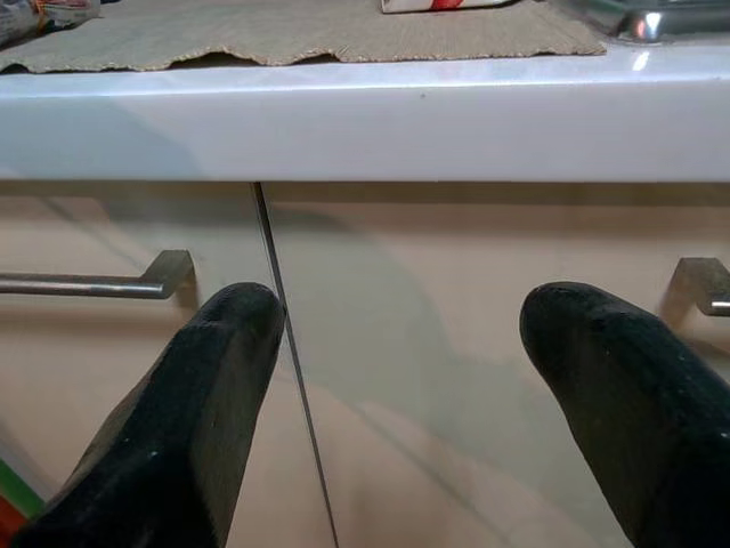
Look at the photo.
Find the distance between the beige cabinet doors at <456, 378> and the camera.
about 259 millimeters
Need the farther of the spot at <624, 93> and the spot at <232, 187> from the camera.
the spot at <232, 187>
What distance is the spot at <703, 187> from the camera at?
about 169 millimeters
Which of the spot at <646, 160> or the spot at <160, 21> is the shorter distance from the camera?
the spot at <646, 160>
How far is the spot at <82, 380> from me, looking through this camera?
about 325 millimeters
